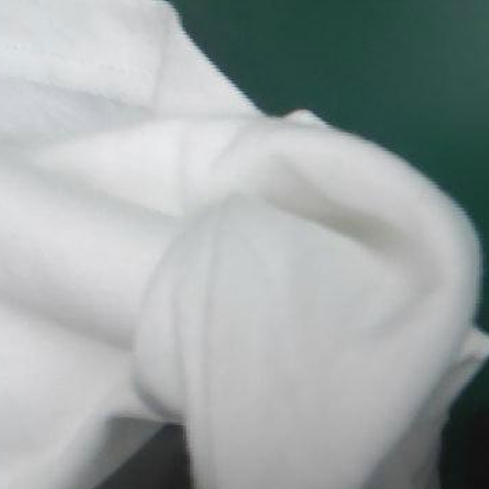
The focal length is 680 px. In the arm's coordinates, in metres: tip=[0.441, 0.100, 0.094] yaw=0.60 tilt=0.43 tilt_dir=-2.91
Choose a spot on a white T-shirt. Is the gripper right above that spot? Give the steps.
White T-shirt: at (136, 251)
Going straight down, the gripper lands at: (346, 455)
Gap right in the image: about -0.031 m
Gap up in the image: about 0.037 m
Image right, in the arm's axes = (cos(yaw), sin(yaw)) = (cos(0.60), sin(0.60)) = (0.825, 0.565)
Image up, in the arm's axes = (-sin(yaw), cos(yaw)) = (-0.565, 0.825)
Move = gap right * image right + gap up * image up = -0.031 * (0.825, 0.565) + 0.037 * (-0.565, 0.825) = (-0.046, 0.013) m
Target = tip + move = (0.441, 0.100) + (-0.046, 0.013) = (0.395, 0.113) m
Length of the move = sqrt((-0.046)^2 + 0.013^2) = 0.048 m
Lined up (within 0.02 m)? 0.048 >= 0.02, so no
